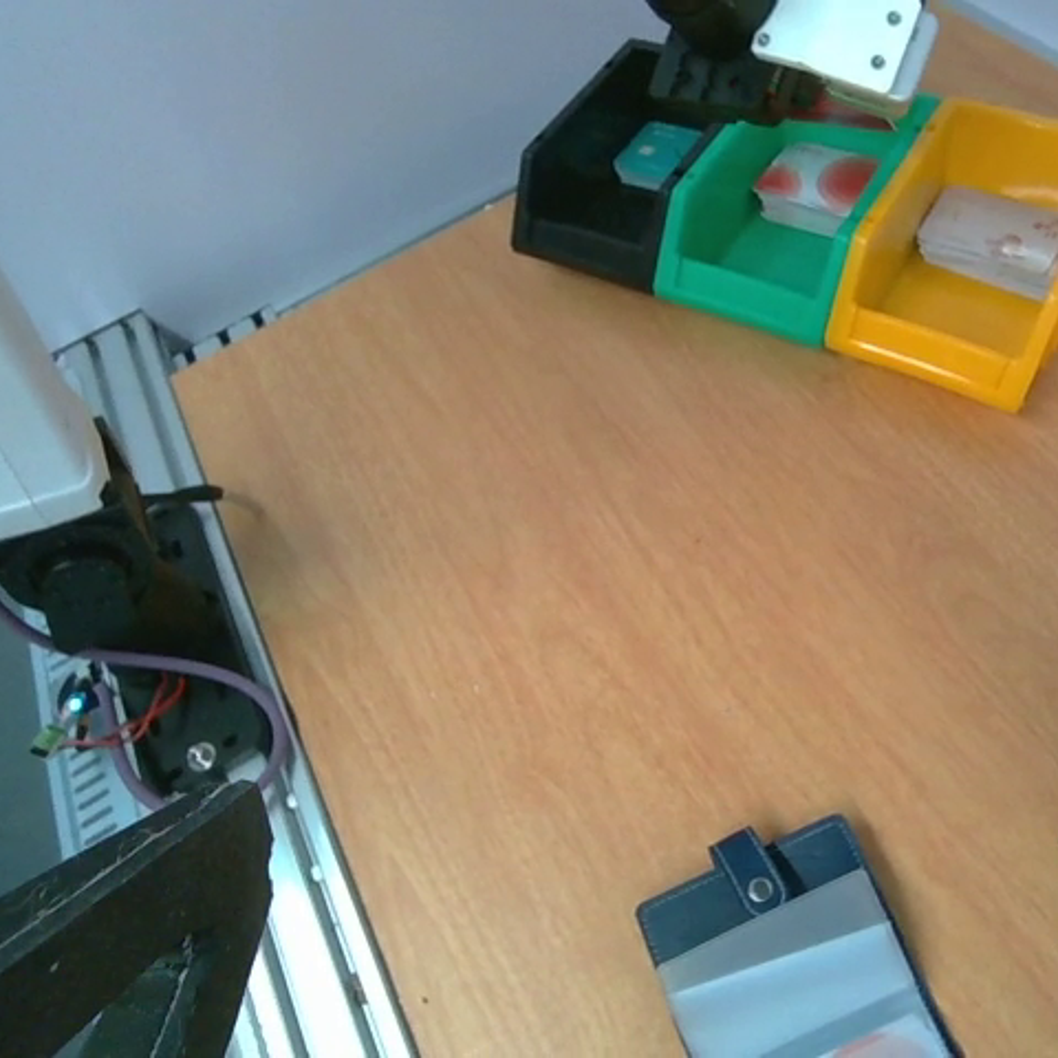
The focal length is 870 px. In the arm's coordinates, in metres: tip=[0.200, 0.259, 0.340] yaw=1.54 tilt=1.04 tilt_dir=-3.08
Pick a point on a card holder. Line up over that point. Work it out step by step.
Card holder: at (781, 959)
Spot straight below the gripper: (774, 1016)
Gap right in the picture: about 0.004 m
Gap up in the picture: about 0.019 m
Picture right, in the arm's axes = (cos(yaw), sin(yaw)) = (cos(1.54), sin(1.54)) = (0.031, 1.000)
Picture up, in the arm's axes = (-sin(yaw), cos(yaw)) = (-1.000, 0.031)
Move = gap right * picture right + gap up * picture up = 0.004 * (0.031, 1.000) + 0.019 * (-1.000, 0.031) = (-0.019, 0.005) m
New position = tip + move = (0.200, 0.259) + (-0.019, 0.005) = (0.181, 0.264) m
Distance to move = sqrt((-0.019)^2 + 0.005^2) = 0.01965 m
Already lined up (within 0.02 m)? 0.01965 < 0.02, so yes
